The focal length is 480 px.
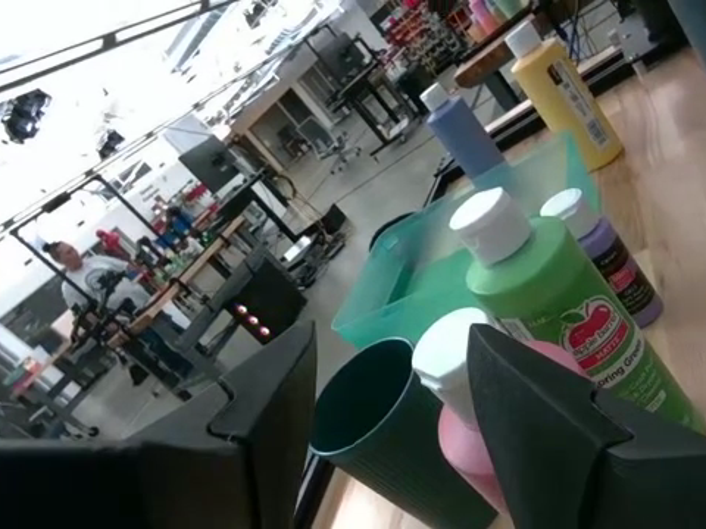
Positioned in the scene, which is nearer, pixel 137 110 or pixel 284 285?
pixel 284 285

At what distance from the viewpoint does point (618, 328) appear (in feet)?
0.65

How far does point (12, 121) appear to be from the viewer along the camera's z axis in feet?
11.33

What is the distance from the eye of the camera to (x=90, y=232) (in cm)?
347.0

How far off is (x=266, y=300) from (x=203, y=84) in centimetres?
240.3

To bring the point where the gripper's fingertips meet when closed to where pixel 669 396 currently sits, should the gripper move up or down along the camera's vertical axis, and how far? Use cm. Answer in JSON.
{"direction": "down", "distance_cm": 4.1}

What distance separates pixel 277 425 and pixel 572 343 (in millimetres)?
165

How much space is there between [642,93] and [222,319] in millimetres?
3226

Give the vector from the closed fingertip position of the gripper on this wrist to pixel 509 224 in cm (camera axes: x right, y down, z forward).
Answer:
(5.2, -3.6, 8.1)

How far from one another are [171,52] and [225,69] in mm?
503

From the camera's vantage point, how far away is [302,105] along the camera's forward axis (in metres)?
4.92

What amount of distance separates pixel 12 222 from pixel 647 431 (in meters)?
4.43

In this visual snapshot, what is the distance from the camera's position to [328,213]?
465.7cm

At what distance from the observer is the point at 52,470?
3.5cm

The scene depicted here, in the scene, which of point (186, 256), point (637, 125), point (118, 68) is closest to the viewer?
point (637, 125)

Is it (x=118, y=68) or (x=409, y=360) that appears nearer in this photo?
(x=409, y=360)

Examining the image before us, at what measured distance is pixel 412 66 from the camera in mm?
4581

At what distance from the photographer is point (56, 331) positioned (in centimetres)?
357.9

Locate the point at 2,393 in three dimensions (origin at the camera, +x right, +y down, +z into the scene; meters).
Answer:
(-2.573, 0.944, 3.472)

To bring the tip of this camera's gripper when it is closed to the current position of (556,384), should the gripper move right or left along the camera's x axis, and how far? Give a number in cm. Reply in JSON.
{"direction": "right", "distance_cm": 2.1}

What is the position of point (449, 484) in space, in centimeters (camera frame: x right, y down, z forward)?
(5.2, 11.8, 25.3)

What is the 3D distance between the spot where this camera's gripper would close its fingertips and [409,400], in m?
0.14

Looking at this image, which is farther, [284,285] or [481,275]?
[284,285]

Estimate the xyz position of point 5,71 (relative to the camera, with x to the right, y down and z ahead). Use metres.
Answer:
(-1.840, -1.023, 2.521)

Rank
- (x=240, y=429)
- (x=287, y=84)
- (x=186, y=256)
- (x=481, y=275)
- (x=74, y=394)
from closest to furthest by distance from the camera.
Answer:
(x=240, y=429)
(x=481, y=275)
(x=186, y=256)
(x=74, y=394)
(x=287, y=84)

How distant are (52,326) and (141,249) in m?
1.11

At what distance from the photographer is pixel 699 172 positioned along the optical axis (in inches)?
14.90
